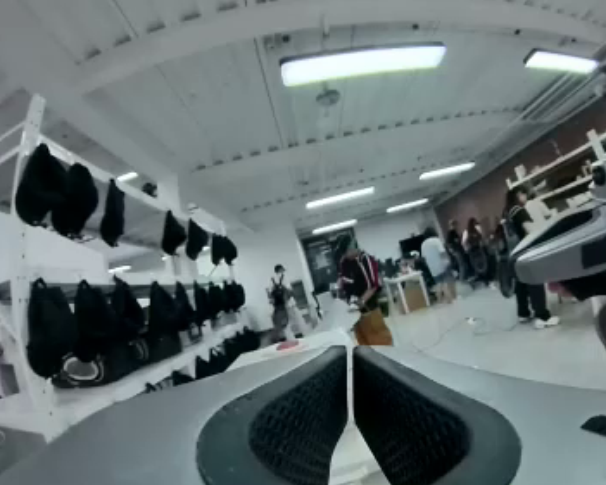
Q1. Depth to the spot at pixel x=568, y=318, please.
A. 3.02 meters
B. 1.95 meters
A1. B

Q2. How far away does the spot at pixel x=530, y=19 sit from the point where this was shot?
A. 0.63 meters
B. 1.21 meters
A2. B

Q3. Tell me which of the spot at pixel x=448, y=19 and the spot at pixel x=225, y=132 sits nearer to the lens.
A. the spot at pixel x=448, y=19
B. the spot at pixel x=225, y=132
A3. A

